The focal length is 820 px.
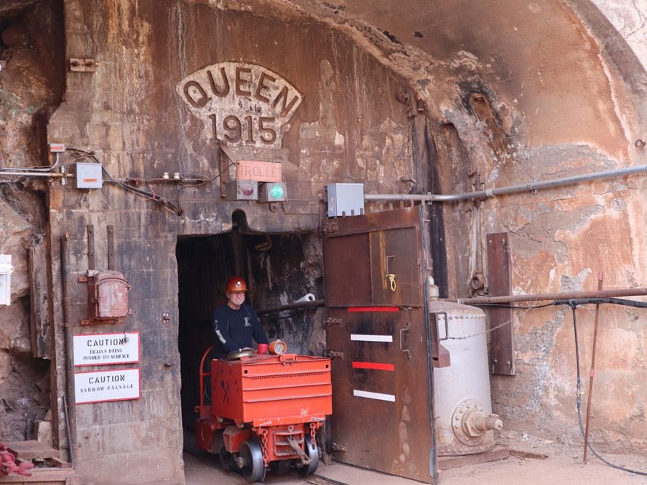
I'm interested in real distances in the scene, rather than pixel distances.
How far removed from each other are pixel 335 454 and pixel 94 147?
12.3ft

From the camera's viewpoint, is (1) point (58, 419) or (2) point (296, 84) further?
(2) point (296, 84)

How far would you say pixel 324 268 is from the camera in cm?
828

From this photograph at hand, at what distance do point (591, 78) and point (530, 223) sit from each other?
1.58m

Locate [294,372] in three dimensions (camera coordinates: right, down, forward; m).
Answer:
(-0.27, 1.19, 7.49)

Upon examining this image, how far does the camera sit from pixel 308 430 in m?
7.75

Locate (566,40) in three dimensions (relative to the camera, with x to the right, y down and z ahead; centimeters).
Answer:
(215, -179, 728)

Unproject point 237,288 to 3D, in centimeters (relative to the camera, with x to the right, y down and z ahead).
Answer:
(-88, 47, 844)

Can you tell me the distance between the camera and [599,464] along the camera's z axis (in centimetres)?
732

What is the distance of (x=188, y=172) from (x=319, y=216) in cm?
144

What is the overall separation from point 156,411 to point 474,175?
407 cm

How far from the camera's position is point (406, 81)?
8.77m

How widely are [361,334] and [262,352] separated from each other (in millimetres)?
964

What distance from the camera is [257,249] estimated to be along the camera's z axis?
32.2 ft

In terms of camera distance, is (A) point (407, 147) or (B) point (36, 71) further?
(A) point (407, 147)

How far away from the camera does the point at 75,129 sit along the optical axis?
708 centimetres

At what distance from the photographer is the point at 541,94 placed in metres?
7.82

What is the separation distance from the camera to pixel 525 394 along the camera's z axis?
826cm

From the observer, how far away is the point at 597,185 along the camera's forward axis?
759 centimetres

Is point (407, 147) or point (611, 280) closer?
point (611, 280)

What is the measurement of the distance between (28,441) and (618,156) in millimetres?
5698
